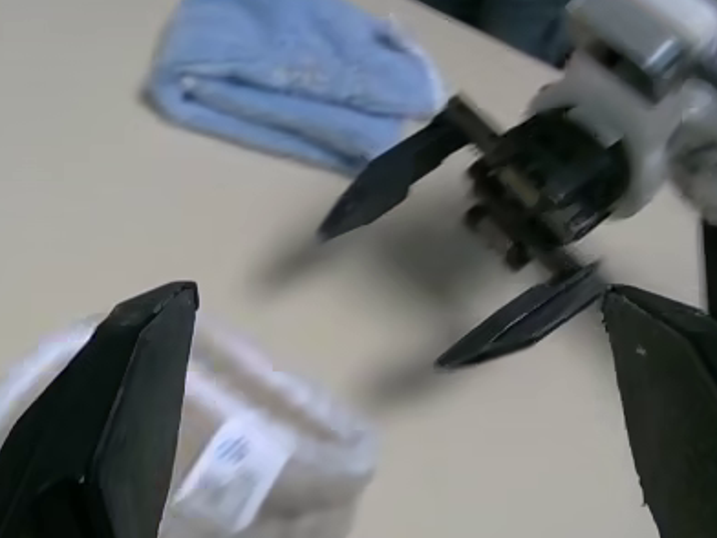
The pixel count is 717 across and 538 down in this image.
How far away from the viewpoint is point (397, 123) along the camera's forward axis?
43.7 centimetres

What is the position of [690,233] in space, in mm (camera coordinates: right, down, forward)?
(240, -26, 527)

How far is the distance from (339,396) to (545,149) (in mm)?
139

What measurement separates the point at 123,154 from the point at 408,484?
22.4cm

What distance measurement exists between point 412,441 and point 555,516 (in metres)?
0.07

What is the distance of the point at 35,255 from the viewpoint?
0.32m

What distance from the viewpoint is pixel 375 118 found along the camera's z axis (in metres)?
0.43

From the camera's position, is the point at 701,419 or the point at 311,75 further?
the point at 311,75

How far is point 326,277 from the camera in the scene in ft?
1.22

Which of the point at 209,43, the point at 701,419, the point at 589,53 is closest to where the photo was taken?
the point at 701,419

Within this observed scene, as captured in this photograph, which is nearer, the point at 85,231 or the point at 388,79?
the point at 85,231

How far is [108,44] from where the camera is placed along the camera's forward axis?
1.462 ft

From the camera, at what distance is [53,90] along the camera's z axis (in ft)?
1.30

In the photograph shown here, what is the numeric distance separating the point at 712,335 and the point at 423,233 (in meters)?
0.33

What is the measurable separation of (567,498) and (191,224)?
8.67 inches

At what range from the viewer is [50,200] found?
0.34 m

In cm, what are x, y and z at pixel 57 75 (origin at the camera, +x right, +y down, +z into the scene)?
(-17.5, -11.2, 40.7)

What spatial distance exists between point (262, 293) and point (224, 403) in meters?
0.10

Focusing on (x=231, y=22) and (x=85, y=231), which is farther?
(x=231, y=22)

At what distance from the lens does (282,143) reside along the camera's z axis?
0.43 meters

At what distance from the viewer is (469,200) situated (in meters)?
0.46

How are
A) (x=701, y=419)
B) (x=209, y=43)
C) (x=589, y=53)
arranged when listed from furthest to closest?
(x=209, y=43) → (x=589, y=53) → (x=701, y=419)

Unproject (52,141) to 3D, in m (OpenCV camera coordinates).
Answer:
(-0.161, -0.066, 0.370)
